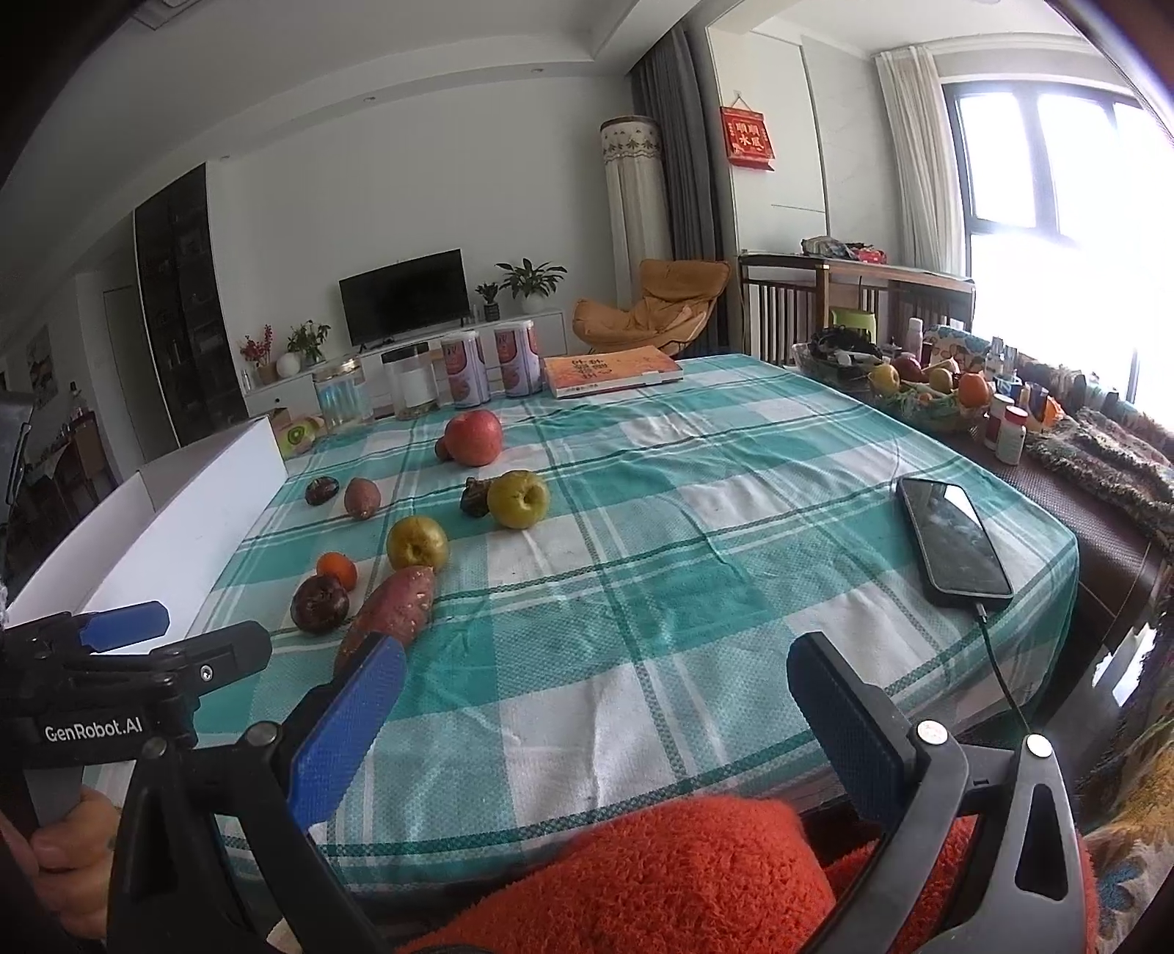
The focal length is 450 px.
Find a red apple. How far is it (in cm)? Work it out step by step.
Location: (475, 439)
Endpoints: (468, 412), (479, 466)
Span in the image = √((479 − 468)² + (466 − 412)²) = 55 px
Physical span ≈ 6.1 cm
Depth = focal length × physical span / span in the image = 450 × 6.1 / 55 = 49.9 cm
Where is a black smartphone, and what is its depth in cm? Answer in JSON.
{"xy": [960, 561], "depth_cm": 24.8}
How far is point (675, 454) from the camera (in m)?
0.46
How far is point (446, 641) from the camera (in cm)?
26.6
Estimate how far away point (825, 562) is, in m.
0.29
